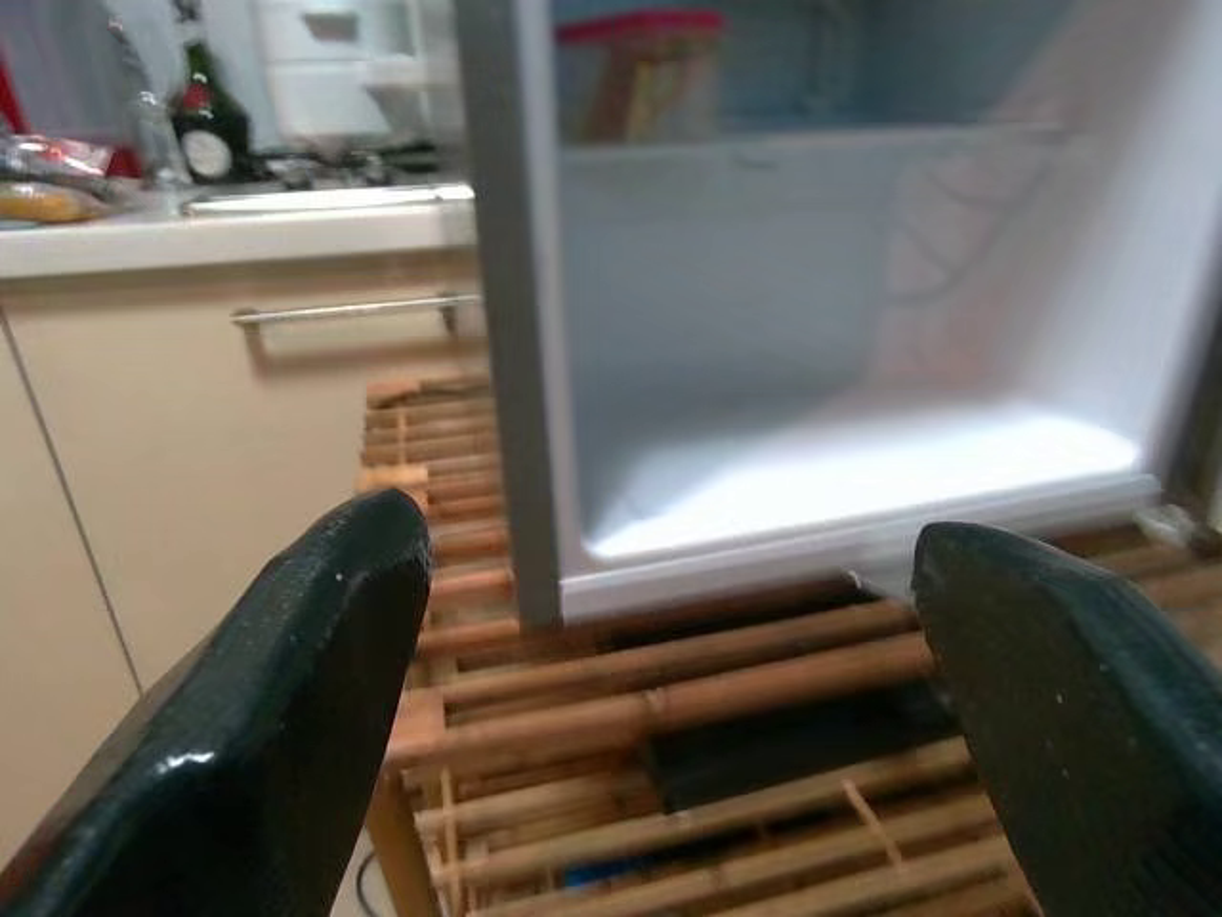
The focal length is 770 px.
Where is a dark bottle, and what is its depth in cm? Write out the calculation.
Location: (210, 119)
Endpoints: (172, 123), (235, 101)
Size in the image = √((235 − 172)² + (123 − 101)²) = 67 px
Real size ≈ 8.5 cm
Distance from the camera = focal length × real size ÷ size in the image = 770 × 8.5 ÷ 67 = 97.7 cm
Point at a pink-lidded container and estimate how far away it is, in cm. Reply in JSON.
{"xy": [638, 71], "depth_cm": 40.9}
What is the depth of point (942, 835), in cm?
51.5
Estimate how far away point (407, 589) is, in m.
0.09
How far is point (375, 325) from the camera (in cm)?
78.5
